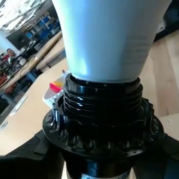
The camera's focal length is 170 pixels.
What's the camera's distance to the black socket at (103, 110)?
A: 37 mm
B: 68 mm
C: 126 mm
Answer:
B
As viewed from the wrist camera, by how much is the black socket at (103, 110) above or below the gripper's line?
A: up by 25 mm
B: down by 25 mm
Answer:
A
